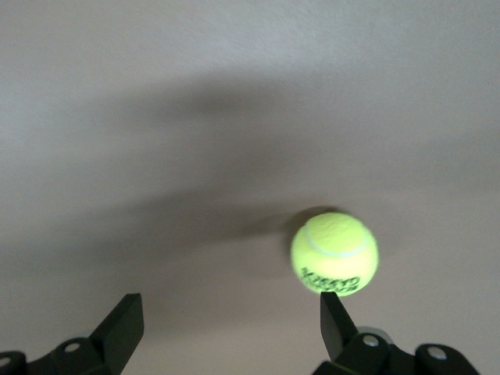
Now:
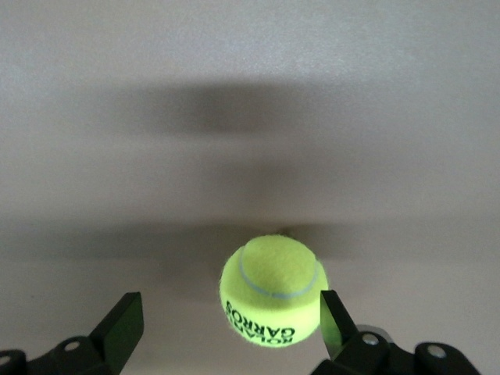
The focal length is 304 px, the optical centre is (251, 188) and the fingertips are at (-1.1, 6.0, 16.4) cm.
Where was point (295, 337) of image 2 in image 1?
[360, 283]
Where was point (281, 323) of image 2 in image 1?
[349, 275]
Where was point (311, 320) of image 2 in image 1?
[370, 269]
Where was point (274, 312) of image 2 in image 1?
[343, 268]
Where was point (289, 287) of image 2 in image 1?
[349, 248]
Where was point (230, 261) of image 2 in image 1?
[299, 238]
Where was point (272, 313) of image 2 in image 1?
[341, 269]
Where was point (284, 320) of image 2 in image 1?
[351, 272]
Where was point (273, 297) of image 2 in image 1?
[340, 257]
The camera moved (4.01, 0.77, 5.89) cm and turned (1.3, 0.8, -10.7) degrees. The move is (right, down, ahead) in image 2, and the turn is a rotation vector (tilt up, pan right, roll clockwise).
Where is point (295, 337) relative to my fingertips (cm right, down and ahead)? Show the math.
Same point in image 1: (360, 283)
Lens distortion: small
With the camera's turn undone = (360, 283) rotated by (-1.3, -0.8, 10.7) degrees = (336, 308)
Disparity in x = 336 - 295 = 41 px
Pixels from centre = 336 - 251 = 85 px
Depth = (focal length × move right - pixels from centre × move ahead) / disparity = (304 × 4.01 - 85 × 5.89) / 41 = (1219.04 - 500.65) / 41 = 718.39 / 41 = 17.5 cm
Right of the camera = (x - centre x) × depth / focal length = (295 - 251) × 17.5 / 304 = 2.5 cm
Down from the camera = (y - centre y) × depth / focal length = (337 - 188) × 17.5 / 304 = 8.6 cm
From the fingertips = (right, down, depth) - fingertips = (2.5, 8.6, 17.5) - (-1.1, 6.0, 16.4) = (3.6, 2.6, 1.1) cm
Between the fingers? no
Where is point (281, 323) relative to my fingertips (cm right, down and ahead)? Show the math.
Same point in image 1: (349, 275)
Lens distortion: small
With the camera's turn undone = (349, 275) rotated by (-1.3, -0.8, 10.7) degrees = (327, 299)
Disparity in x = 327 - 281 = 46 px
Pixels from centre = 327 - 251 = 76 px
Depth = (focal length × move right - pixels from centre × move ahead) / disparity = (304 × 4.01 - 76 × 5.89) / 46 = (1219.04 - 447.64) / 46 = 771.4 / 46 = 16.8 cm
Right of the camera = (x - centre x) × depth / focal length = (281 - 251) × 16.8 / 304 = 1.7 cm
Down from the camera = (y - centre y) × depth / focal length = (323 - 188) × 16.8 / 304 = 7.5 cm
From the fingertips = (right, down, depth) - fingertips = (1.7, 7.5, 16.8) - (-1.1, 6.0, 16.4) = (2.8, 1.5, 0.4) cm
Between the fingers? maybe
